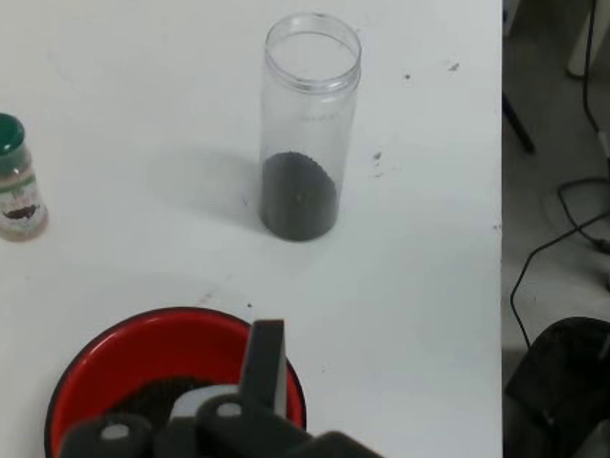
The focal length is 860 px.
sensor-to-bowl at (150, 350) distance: 575 mm.
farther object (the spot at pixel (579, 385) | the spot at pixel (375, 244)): The spot at pixel (579, 385).
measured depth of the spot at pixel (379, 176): 714 mm.
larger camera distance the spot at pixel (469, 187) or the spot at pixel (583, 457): The spot at pixel (583, 457).
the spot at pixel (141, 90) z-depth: 750 mm.
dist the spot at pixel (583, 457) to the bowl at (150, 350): 621 mm.
